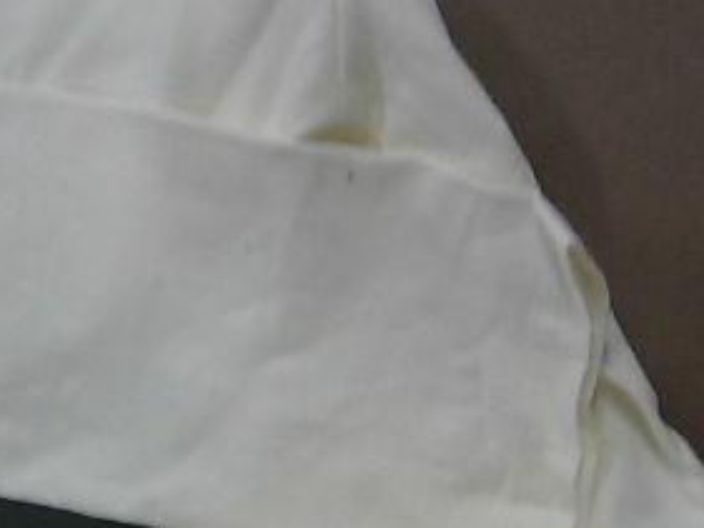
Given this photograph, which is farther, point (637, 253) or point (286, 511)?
point (286, 511)

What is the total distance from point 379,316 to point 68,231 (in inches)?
4.17

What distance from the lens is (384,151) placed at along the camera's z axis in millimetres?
329

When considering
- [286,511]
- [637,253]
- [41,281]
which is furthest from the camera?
[41,281]

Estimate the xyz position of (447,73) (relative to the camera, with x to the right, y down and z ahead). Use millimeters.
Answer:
(26, -53, 321)

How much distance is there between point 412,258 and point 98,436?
4.57 inches

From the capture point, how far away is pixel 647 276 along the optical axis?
30.7 centimetres

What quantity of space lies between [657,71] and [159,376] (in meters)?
0.171

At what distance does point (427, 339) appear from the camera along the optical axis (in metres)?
0.327

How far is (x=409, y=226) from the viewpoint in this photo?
32.7 cm

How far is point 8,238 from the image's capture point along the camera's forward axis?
37.3 cm

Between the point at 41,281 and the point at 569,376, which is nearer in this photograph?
the point at 569,376

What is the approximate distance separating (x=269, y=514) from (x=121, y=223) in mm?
100

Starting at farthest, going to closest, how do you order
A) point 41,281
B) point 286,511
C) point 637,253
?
point 41,281, point 286,511, point 637,253

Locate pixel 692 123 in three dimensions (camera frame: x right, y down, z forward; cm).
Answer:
(8.8, -3.6, 30.0)

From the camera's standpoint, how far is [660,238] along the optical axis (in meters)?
0.305

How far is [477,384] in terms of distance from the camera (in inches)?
12.72

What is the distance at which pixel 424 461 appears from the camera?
0.329 m

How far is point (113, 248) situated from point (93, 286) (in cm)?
1.4

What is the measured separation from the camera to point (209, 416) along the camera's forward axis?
348mm

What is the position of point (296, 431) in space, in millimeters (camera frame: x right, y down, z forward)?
(-16, 49, 339)

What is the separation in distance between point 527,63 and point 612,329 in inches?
2.96

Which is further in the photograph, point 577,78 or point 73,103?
point 73,103
